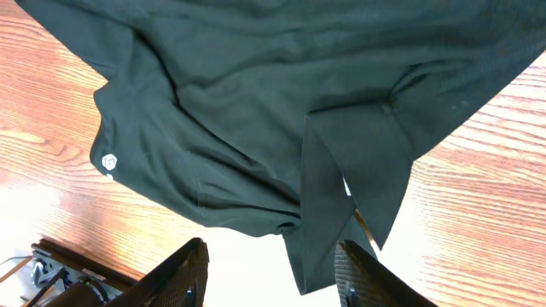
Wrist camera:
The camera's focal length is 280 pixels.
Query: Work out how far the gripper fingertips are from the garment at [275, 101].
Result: 7.6 in in a straight line.
